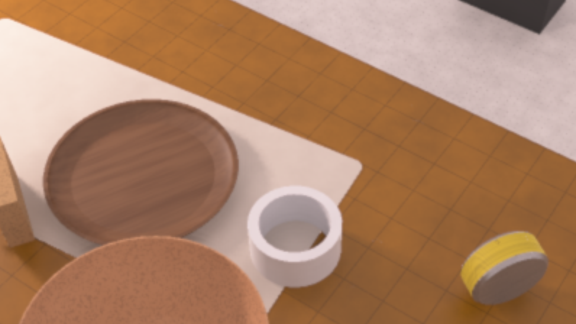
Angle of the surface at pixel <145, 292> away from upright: 41°
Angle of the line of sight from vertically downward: 41°
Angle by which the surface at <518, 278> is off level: 90°
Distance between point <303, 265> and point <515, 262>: 21.2 cm
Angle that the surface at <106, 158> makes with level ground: 0°
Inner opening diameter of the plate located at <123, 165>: 21.0 cm
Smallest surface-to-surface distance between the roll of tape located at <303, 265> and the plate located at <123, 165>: 4.2 cm
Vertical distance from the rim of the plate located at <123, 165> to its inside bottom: 1.3 cm
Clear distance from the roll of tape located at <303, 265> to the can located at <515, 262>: 12.9 cm
